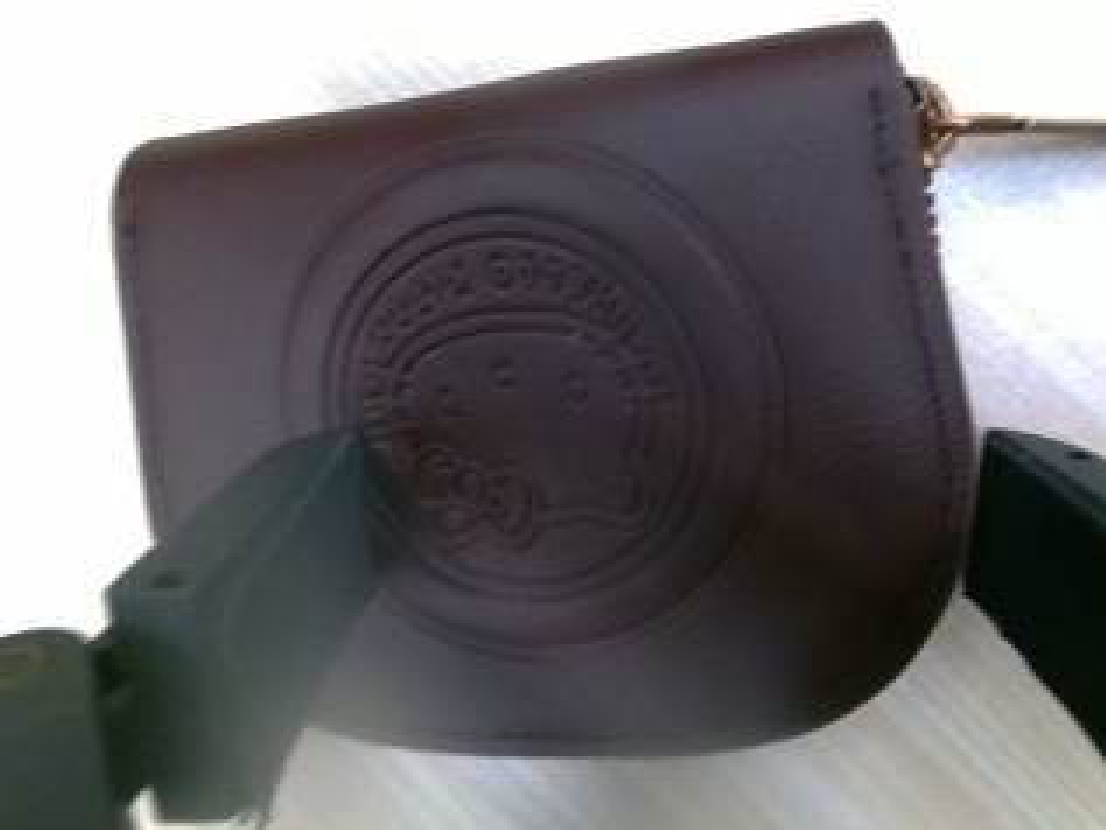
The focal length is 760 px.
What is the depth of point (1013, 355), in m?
0.107
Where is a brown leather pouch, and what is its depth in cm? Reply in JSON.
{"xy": [572, 271], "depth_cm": 8.8}
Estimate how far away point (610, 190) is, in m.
0.085
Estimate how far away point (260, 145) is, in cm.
9.5
